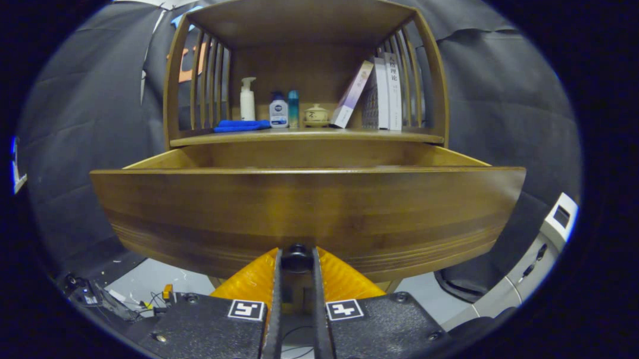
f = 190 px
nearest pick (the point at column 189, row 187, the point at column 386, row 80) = the point at column 189, row 187
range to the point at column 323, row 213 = 14.5 centimetres
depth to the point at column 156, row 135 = 77.7 centimetres
